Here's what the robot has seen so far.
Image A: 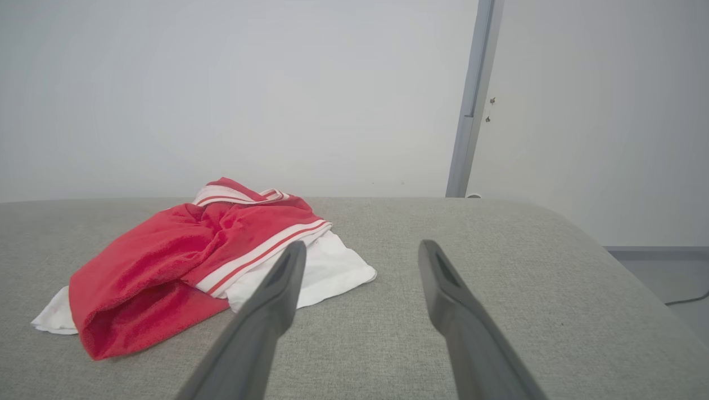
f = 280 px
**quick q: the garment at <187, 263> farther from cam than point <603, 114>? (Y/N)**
N

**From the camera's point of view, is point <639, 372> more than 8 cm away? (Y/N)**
Y

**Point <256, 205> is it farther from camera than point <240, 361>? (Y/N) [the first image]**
Y

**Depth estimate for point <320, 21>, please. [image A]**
It's roughly 45.7 cm from the lens.

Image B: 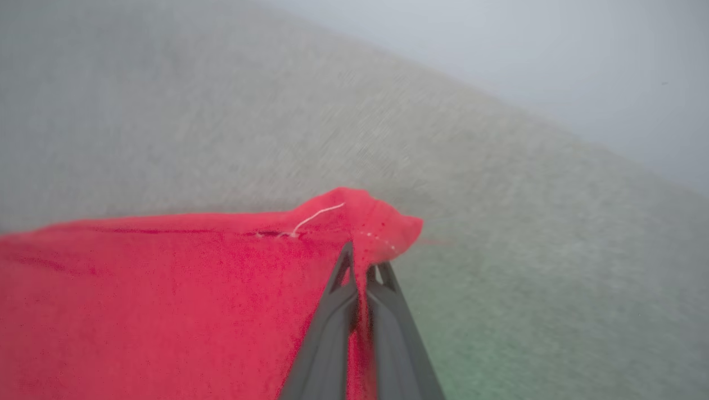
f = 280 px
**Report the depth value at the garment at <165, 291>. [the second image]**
14.3 cm or so.

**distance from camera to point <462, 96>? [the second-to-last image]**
Point <462, 96> sits about 52.4 cm away.

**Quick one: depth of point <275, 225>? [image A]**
Estimated at 29.2 cm.

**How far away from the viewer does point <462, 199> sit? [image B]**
I'd say 16.6 cm.

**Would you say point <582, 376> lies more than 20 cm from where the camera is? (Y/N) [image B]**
N

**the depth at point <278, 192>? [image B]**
It's 17.4 cm away.

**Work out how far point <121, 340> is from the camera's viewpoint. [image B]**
Estimated at 13.1 cm.

